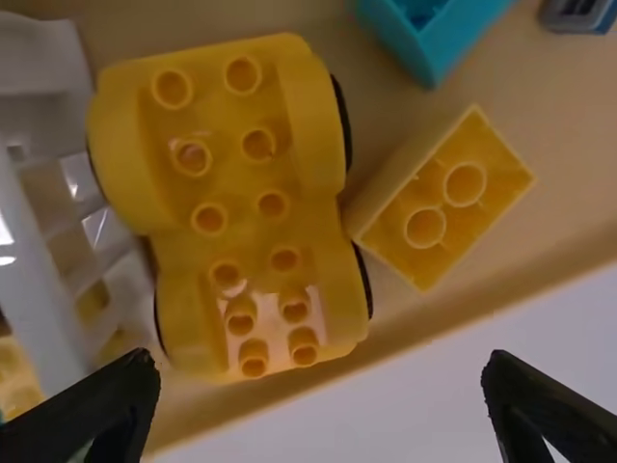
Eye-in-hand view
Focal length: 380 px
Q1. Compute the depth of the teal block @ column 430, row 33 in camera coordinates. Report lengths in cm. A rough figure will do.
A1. Close to 9 centimetres.

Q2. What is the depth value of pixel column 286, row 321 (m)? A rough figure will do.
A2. The depth is 0.11 metres.

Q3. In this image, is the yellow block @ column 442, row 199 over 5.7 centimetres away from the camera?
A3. Yes.

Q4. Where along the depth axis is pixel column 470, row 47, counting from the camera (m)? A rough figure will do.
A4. Depth: 0.11 metres.

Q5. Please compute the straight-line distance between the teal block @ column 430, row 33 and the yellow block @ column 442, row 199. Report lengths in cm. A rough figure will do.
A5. They're about 4 centimetres apart.

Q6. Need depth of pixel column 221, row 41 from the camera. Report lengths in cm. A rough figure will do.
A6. 10 centimetres, roughly.

